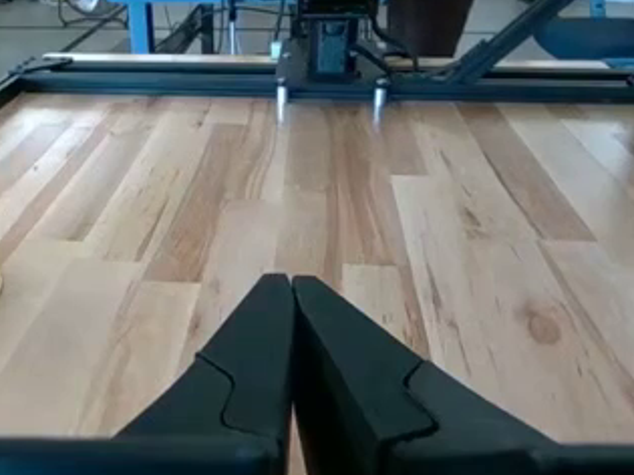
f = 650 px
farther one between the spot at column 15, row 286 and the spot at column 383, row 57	The spot at column 383, row 57.
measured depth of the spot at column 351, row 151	585 millimeters.
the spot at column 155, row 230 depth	452 millimeters.
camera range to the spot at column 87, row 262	414 millimeters.
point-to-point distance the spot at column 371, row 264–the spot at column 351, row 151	183 millimeters.
